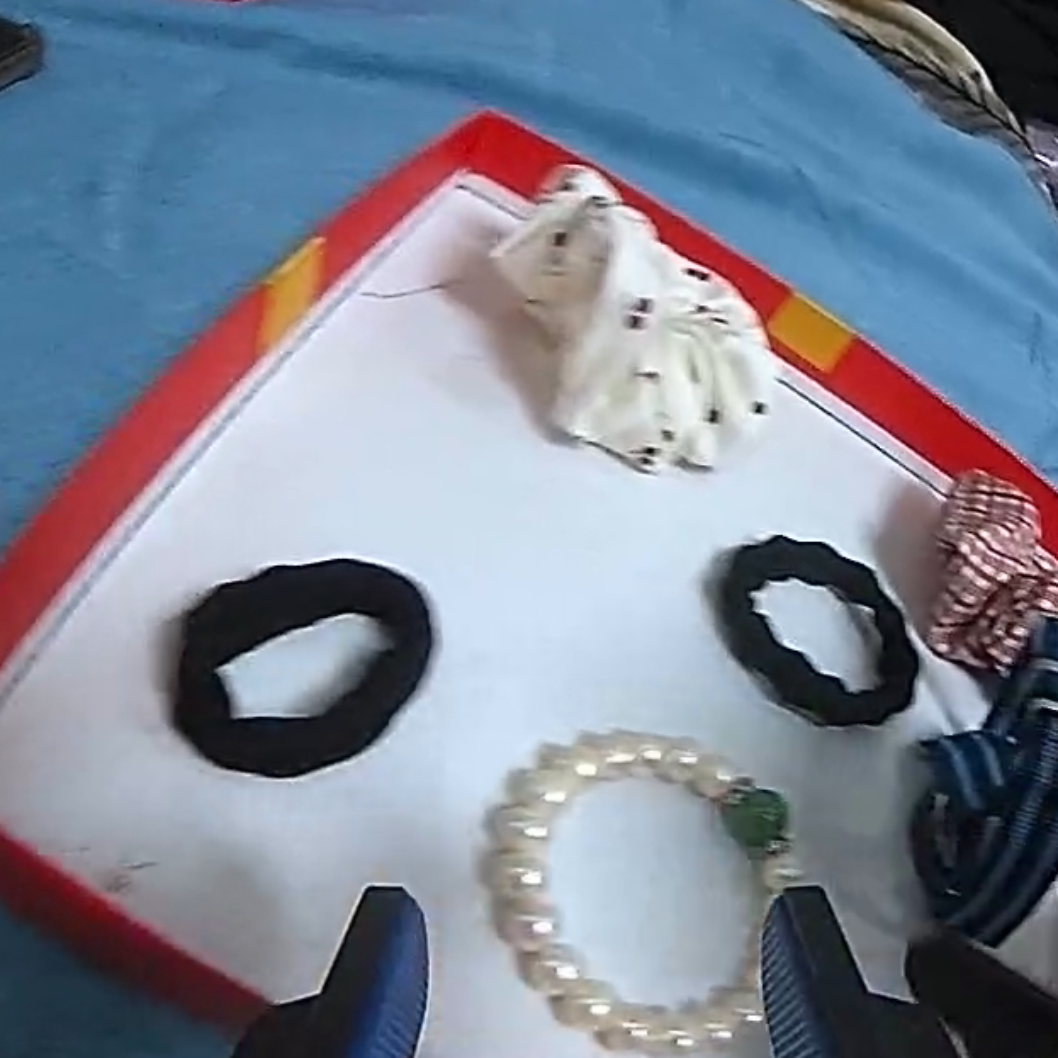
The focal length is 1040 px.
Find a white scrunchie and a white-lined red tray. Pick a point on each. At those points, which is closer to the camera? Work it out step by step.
White scrunchie: at (668, 371), depth ≈ 25.4 cm
White-lined red tray: at (355, 410), depth ≈ 22.8 cm
Depths: 22.8 < 25.4
Closer: white-lined red tray
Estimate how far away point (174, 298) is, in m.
0.224
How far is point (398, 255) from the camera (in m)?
0.266
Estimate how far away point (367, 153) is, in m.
0.290
